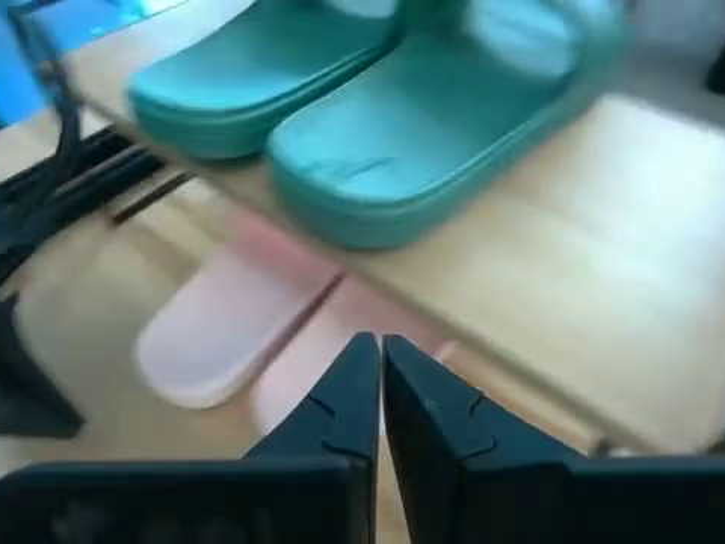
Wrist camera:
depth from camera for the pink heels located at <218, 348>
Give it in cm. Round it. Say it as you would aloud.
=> thirty-two centimetres
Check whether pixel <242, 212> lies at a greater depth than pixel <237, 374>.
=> yep
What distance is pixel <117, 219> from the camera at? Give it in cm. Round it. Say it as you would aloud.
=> forty-two centimetres
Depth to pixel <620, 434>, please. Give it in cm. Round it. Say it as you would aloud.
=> seventeen centimetres
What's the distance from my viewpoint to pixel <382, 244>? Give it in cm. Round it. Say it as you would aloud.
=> twenty-one centimetres
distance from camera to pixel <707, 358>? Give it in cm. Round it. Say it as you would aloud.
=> eighteen centimetres
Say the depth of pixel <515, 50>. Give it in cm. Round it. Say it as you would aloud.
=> twenty-six centimetres
